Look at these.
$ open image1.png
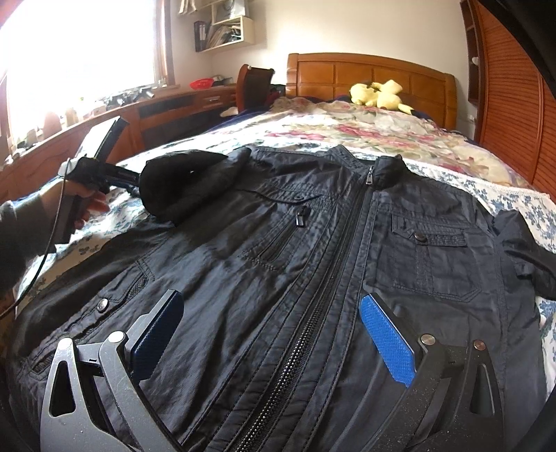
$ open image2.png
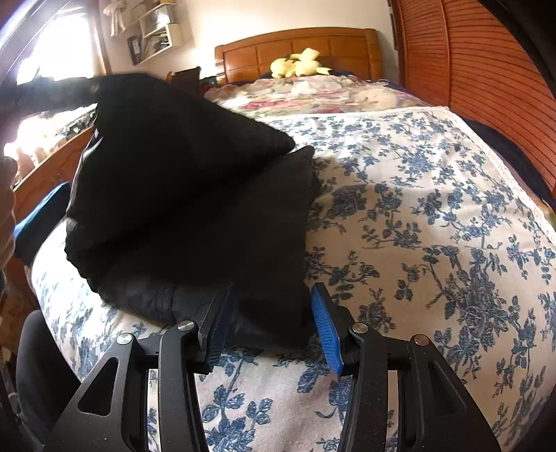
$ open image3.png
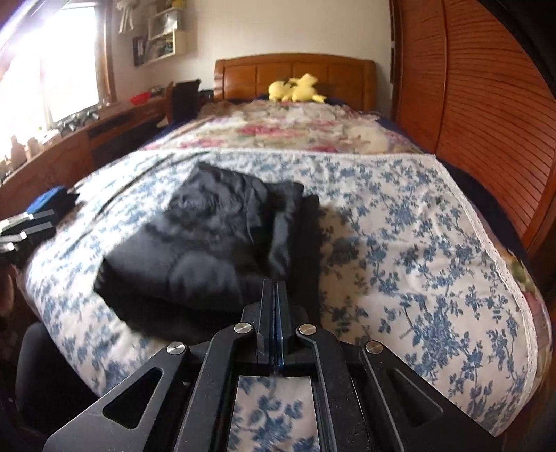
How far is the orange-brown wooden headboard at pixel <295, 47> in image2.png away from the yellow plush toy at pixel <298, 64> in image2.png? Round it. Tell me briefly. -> Estimated: 0.25 metres.
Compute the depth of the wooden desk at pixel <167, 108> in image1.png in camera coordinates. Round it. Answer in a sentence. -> That's 1.09 metres.
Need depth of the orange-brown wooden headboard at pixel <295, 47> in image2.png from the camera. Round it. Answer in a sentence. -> The camera is 1.28 metres from the orange-brown wooden headboard at pixel <295, 47> in image2.png.
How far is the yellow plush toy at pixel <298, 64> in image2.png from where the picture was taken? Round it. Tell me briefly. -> Somewhere near 1.25 metres.
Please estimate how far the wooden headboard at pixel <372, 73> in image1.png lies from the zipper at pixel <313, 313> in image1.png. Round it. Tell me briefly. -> Somewhere around 1.82 metres.
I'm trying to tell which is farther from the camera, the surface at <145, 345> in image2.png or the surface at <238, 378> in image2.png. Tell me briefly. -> Looks like the surface at <238, 378> in image2.png.
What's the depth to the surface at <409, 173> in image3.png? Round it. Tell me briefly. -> 0.49 metres from the camera.
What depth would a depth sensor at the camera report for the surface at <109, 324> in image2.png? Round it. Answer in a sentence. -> It's 0.16 metres away.
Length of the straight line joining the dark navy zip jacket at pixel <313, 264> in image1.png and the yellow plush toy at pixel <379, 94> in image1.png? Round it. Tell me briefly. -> Best guess: 1.56 metres.
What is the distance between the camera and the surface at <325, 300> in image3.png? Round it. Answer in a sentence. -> The camera is 0.25 metres from the surface at <325, 300> in image3.png.
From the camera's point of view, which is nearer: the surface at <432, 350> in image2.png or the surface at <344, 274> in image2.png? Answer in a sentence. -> The surface at <432, 350> in image2.png is closer to the camera.
